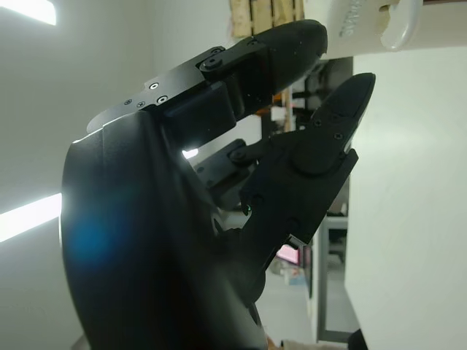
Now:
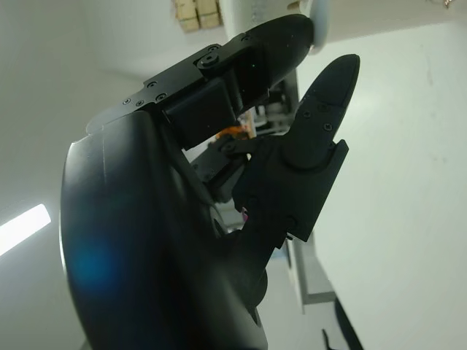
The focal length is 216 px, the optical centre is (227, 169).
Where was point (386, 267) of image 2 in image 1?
[427, 303]
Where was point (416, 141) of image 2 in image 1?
out of view
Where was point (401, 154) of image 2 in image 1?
[464, 179]
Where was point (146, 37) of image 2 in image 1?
[204, 49]
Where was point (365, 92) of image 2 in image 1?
[430, 113]
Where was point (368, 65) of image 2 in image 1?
[437, 86]
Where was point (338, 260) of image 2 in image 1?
[371, 294]
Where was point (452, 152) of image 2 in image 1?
out of view
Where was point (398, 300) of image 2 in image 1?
[434, 340]
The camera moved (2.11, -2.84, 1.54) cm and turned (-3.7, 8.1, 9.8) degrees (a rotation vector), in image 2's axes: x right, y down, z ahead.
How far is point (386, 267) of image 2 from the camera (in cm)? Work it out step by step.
Match in image 1: (427, 303)
Lens distortion: too large to triangulate
Depth ≈ 32.9 cm
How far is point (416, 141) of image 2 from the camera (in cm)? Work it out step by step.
Match in image 1: out of view, so can't triangulate
Depth ≈ 22.1 cm
